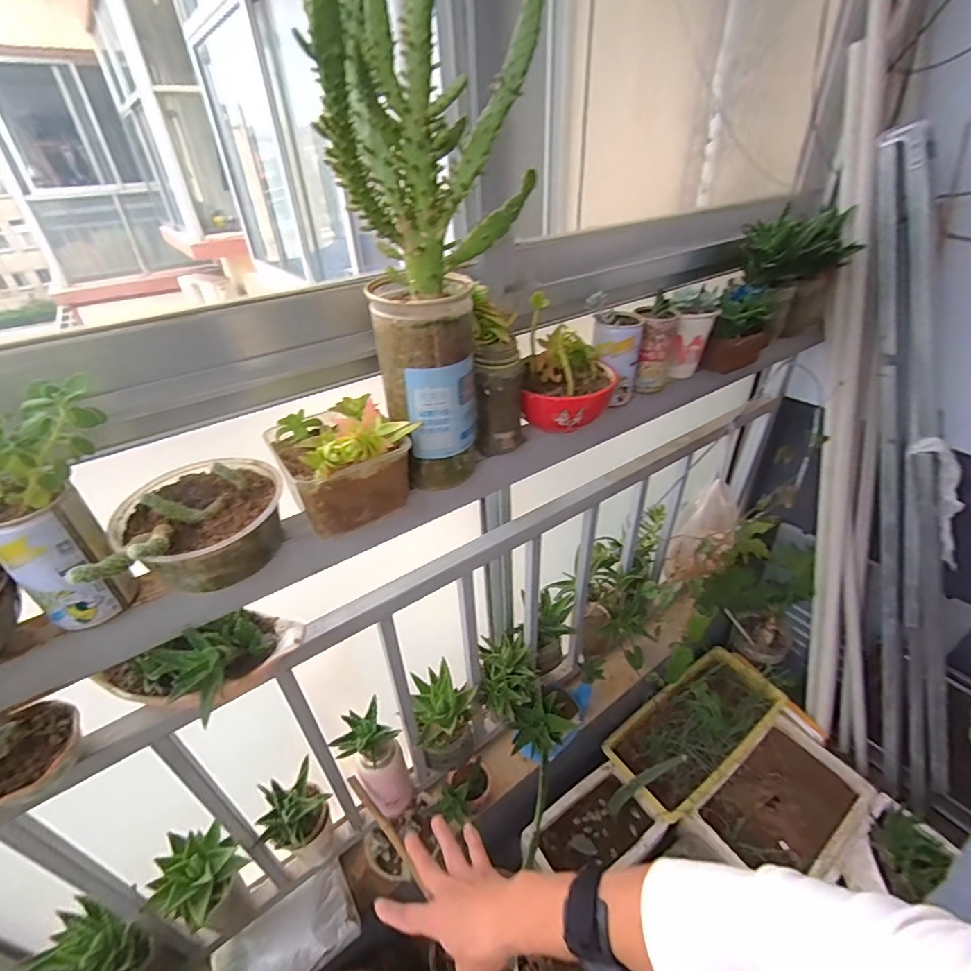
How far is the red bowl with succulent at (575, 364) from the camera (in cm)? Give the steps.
Endpoints: (540, 292), (540, 430)
True size ≈ 17.8 cm
Size in pixels = 430 − 292 = 138 px
Focal length ≈ 480 px
Distance = focal length × true size / size in pixels = 480 × 17.8 / 138 = 61.9 cm
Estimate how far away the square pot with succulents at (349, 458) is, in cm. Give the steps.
Endpoints: (289, 487), (416, 427)
True size ≈ 14.4 cm
Size in pixels = √((416 − 289)² + (487 − 427)²) = 140 px
Distance = focal length × true size / size in pixels = 480 × 14.4 / 140 = 49.4 cm
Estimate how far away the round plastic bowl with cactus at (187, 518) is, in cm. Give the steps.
Endpoints: (67, 575), (280, 478)
True size ≈ 21.8 cm
Size in pixels = √((280 − 67)² + (575 − 478)²) = 234 px
Distance = focal length × true size / size in pixels = 480 × 21.8 / 234 = 44.7 cm
